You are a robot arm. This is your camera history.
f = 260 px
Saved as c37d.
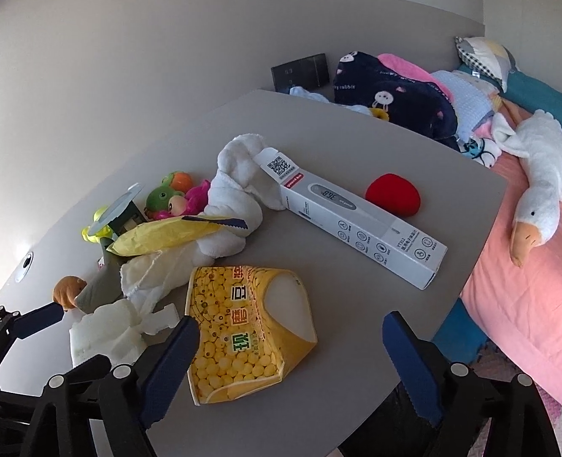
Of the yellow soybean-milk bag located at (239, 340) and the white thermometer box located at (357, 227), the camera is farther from the white thermometer box.
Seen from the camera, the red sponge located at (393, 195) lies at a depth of 20.1 cm.
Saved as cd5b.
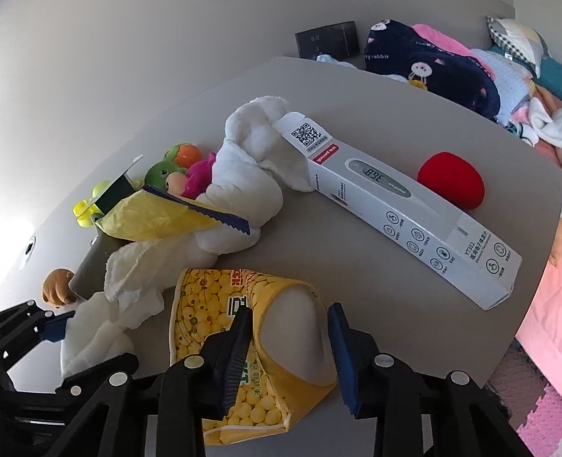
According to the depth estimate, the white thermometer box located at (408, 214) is 12.2 cm from the camera.
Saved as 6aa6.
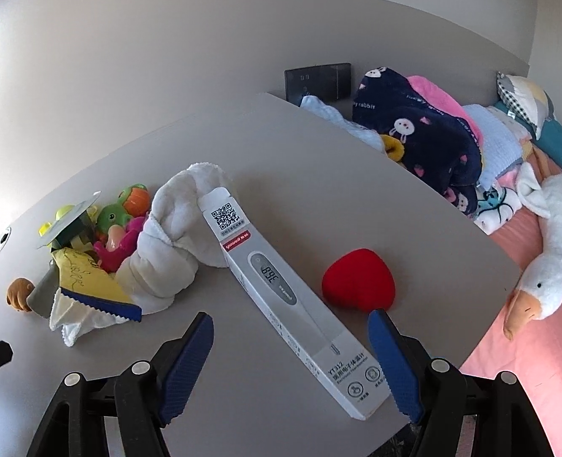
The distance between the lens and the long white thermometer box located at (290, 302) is 14.2 cm.
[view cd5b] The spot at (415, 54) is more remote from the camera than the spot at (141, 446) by 32.2 cm.
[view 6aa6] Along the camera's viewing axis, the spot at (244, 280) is 16.3 cm out.
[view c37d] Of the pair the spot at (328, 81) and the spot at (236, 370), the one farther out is the spot at (328, 81).
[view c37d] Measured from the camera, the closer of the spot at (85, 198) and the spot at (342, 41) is the spot at (85, 198).
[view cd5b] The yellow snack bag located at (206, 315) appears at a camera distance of 12.8 cm.
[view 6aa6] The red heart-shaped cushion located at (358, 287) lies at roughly 15.4 cm from the camera.
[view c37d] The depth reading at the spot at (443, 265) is 17.2 cm.
